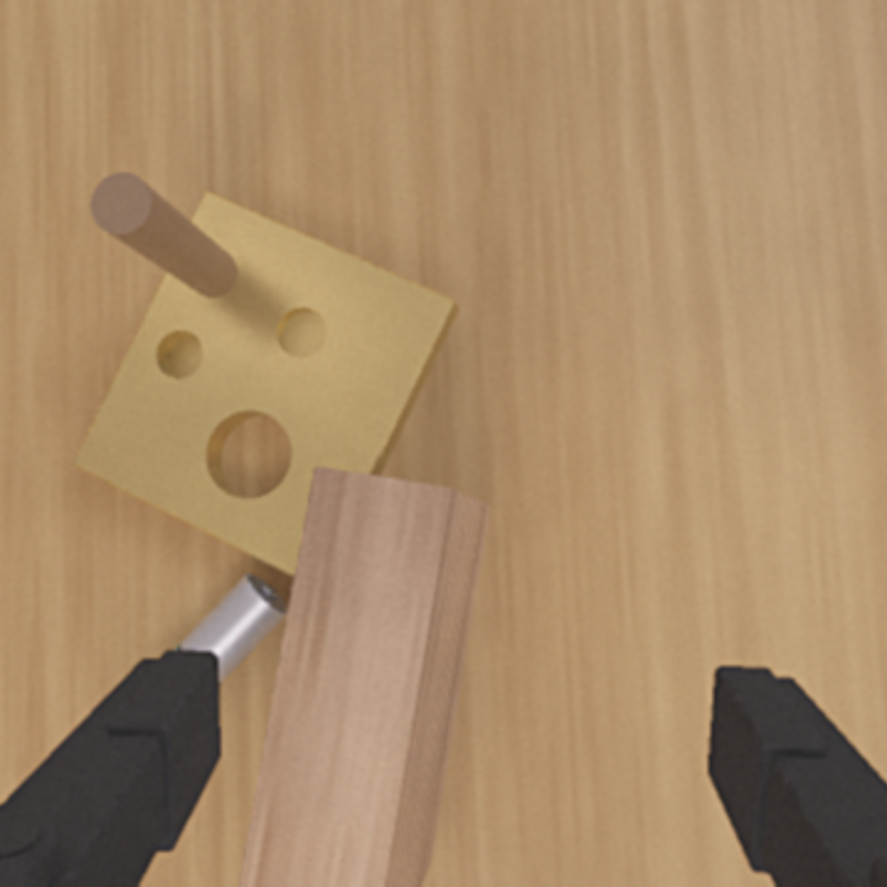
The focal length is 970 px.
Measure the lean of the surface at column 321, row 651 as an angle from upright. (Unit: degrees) 90°
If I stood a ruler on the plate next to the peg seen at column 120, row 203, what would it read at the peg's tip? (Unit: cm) 5.2 centimetres
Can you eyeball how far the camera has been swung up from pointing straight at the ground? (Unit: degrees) 9°
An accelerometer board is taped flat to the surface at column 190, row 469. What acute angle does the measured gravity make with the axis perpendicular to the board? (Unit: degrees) 0°
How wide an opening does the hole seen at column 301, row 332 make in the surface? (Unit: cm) 1.3 centimetres
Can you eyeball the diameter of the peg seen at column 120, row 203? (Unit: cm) 1.3 centimetres
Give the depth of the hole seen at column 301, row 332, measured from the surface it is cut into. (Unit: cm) 0.4 centimetres
